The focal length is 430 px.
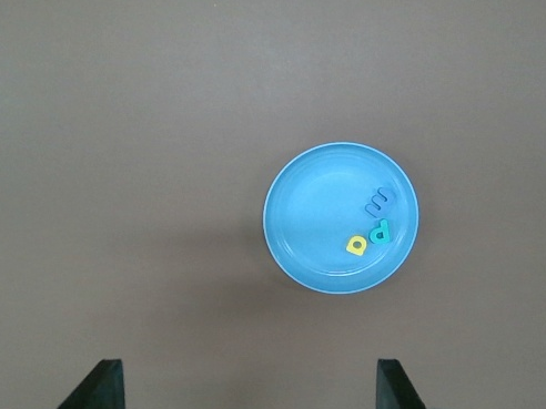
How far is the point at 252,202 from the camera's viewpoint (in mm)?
568

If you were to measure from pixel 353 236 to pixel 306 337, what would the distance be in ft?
0.52

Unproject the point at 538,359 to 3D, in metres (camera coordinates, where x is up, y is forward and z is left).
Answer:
(-0.220, 0.596, -0.376)

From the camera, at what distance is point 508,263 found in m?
0.58

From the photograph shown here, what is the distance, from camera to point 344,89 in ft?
1.78

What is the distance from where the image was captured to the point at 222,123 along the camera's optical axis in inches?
21.74

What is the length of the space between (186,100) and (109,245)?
0.22 meters

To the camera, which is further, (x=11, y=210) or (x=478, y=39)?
(x=11, y=210)

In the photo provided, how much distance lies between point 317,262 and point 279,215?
3.26 inches

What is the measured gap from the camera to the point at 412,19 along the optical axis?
0.53 meters

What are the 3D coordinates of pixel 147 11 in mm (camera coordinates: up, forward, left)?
(238, 531, 155)

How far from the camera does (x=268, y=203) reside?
0.54m

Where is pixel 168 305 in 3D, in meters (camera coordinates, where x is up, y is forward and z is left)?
(-0.139, 0.593, 0.144)

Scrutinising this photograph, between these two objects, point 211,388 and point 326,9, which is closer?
point 326,9

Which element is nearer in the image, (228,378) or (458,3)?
(458,3)

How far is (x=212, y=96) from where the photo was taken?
0.55 meters

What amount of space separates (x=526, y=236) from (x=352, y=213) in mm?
239

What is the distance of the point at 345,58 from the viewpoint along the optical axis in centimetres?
53.6

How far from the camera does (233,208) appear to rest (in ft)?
1.87

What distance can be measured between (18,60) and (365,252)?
50.8cm

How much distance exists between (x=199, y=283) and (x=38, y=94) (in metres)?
0.32
